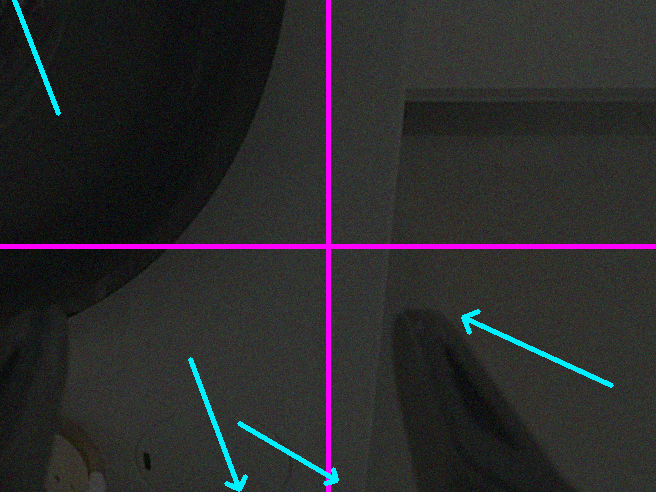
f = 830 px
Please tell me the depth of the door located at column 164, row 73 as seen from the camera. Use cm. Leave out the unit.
36.5
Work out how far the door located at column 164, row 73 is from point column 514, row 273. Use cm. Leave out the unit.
62.9
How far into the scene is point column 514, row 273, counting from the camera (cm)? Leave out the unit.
92.5
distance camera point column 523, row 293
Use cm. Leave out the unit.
89.4
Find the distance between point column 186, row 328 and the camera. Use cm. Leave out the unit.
48.8
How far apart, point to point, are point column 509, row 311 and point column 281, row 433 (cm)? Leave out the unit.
39.3
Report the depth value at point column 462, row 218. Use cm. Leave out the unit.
101.0
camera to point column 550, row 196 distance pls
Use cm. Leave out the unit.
105.9
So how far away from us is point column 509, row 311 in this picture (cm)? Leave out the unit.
86.8
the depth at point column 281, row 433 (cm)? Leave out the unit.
54.1
